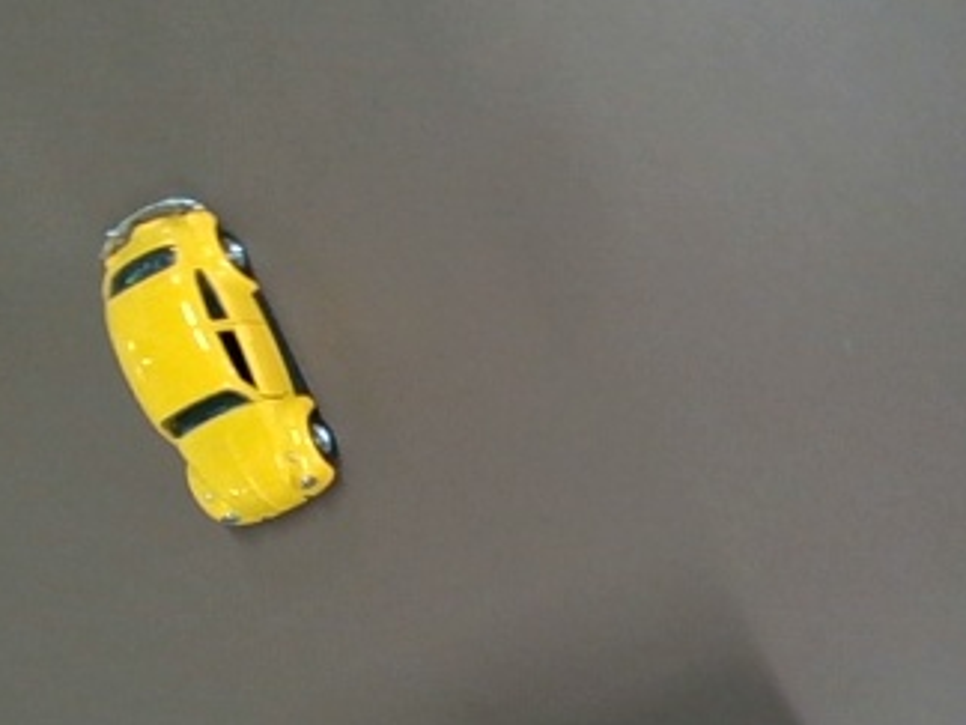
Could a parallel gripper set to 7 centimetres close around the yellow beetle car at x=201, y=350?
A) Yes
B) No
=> A
